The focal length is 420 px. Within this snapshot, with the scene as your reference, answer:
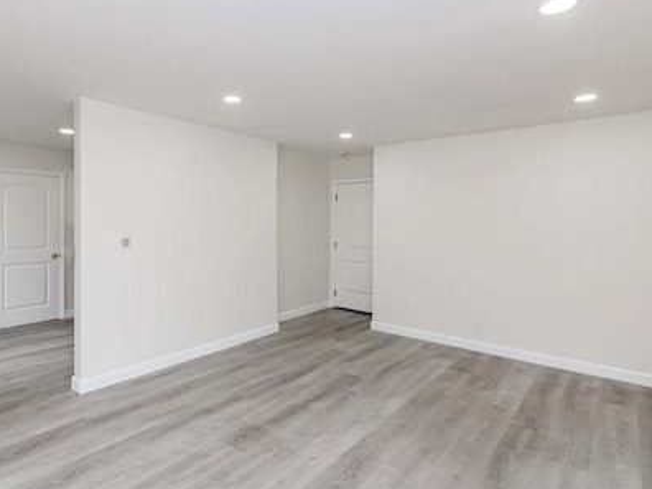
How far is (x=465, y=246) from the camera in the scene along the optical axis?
5.26 metres

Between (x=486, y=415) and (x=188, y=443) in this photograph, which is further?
(x=486, y=415)

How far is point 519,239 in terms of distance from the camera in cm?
494

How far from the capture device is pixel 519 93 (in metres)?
3.54

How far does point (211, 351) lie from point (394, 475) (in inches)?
102

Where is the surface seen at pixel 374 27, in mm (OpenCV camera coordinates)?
(234, -1133, 2191)

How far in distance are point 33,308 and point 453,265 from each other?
5700 mm

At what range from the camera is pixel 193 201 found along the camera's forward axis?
14.3 feet

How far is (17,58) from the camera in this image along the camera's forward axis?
231cm

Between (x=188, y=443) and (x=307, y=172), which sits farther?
(x=307, y=172)

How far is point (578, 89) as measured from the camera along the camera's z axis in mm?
3508

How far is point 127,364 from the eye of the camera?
3744 millimetres

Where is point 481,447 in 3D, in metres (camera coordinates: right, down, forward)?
(0.99, 1.33, 3.06)

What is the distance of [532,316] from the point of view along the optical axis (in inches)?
194

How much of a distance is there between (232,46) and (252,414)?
263cm

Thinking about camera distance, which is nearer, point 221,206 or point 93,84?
point 93,84

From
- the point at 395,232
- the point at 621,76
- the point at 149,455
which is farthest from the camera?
the point at 395,232

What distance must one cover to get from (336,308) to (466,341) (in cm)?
234

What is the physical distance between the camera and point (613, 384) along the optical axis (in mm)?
4426

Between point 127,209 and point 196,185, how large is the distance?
2.97ft

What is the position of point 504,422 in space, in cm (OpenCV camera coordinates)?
(128, 131, 346)

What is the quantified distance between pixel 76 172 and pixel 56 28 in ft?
5.15

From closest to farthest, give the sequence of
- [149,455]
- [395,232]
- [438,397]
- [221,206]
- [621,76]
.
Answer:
[149,455]
[621,76]
[438,397]
[221,206]
[395,232]
